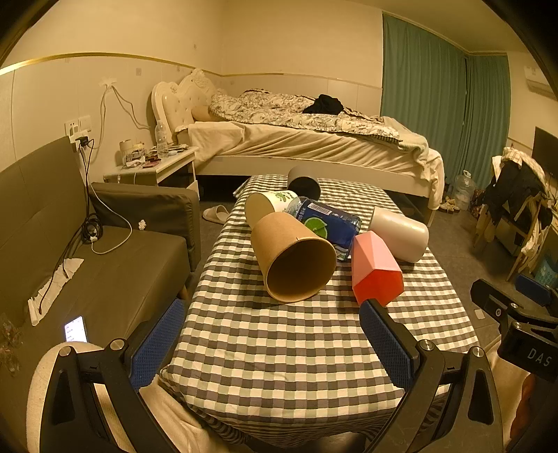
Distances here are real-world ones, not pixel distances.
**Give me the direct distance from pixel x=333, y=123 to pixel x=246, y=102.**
0.758m

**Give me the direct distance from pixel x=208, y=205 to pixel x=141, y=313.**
1.112m

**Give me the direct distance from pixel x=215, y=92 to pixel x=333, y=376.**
2.525m

